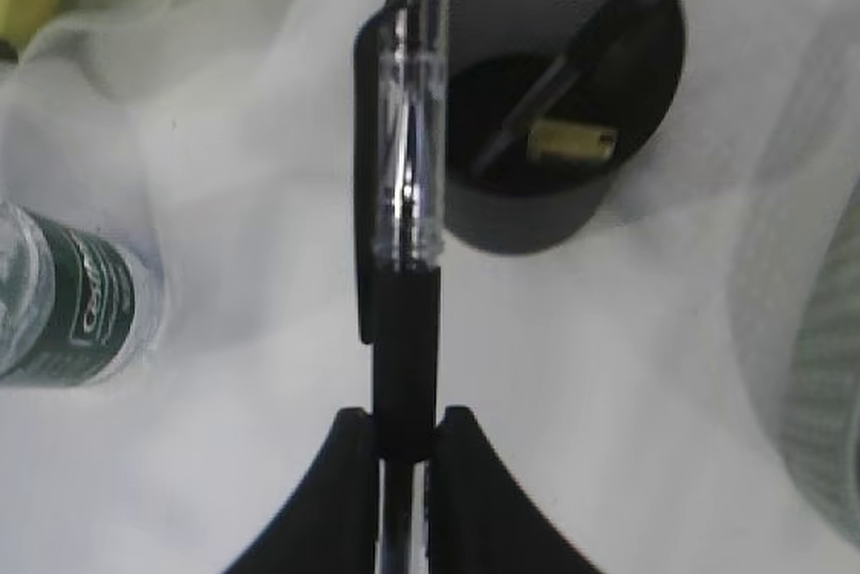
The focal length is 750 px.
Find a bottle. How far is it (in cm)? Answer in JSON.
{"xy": [25, 300], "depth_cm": 22.5}
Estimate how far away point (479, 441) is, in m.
0.10
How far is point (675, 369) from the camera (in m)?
0.29
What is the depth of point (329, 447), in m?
0.10
